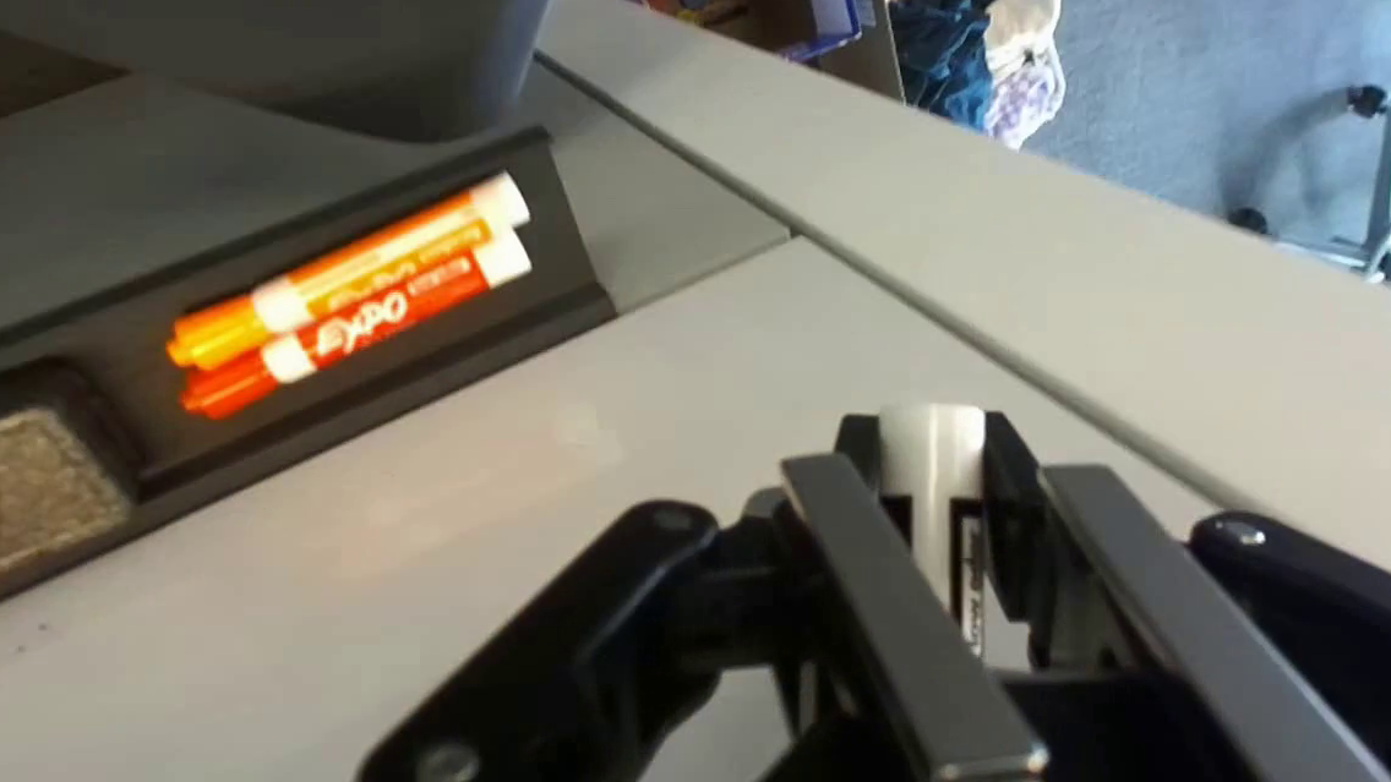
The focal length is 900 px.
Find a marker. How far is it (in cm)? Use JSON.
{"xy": [451, 227], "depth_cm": 31.0}
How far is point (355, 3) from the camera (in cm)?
40.8
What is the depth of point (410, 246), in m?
0.306
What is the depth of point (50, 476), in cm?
27.3
